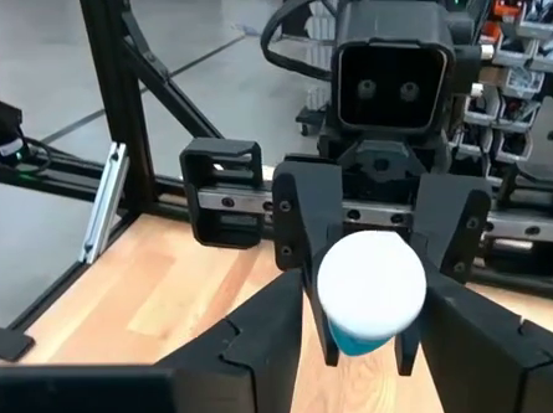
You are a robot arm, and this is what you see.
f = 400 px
Hand cam up/down from the tool axis for the white cap: Up.
